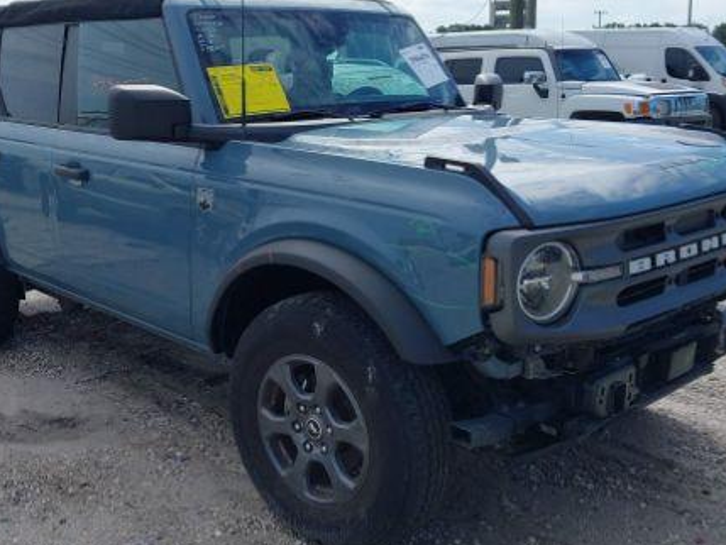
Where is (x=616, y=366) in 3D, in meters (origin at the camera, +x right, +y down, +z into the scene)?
(0.82, 0.30, 3.13)

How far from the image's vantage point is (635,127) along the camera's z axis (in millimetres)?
4055

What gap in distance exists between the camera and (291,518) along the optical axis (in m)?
3.35

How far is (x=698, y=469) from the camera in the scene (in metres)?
3.96

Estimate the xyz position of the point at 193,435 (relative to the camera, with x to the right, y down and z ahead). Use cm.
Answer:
(-77, 74, 427)

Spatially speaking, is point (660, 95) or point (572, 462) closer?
point (572, 462)

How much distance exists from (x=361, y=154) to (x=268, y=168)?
36cm

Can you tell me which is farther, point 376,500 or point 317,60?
point 317,60

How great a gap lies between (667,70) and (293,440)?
17.9 m

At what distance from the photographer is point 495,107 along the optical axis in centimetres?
523

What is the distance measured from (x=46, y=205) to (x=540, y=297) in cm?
276

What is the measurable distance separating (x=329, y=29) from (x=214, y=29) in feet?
1.98

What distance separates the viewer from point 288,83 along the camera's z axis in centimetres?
394

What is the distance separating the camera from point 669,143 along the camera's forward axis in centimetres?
365

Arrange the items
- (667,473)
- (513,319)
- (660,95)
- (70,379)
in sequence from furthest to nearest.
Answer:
(660,95) → (70,379) → (667,473) → (513,319)

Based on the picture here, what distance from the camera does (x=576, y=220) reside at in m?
2.80

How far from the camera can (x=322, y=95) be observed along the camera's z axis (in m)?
4.03

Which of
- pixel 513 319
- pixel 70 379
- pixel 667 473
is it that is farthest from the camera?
pixel 70 379

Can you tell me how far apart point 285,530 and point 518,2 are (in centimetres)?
1801

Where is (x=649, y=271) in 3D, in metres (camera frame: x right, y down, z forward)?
(0.89, 0.00, 3.02)

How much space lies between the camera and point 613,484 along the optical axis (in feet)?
12.5

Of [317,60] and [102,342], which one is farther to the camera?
[102,342]

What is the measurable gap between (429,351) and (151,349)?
299 centimetres
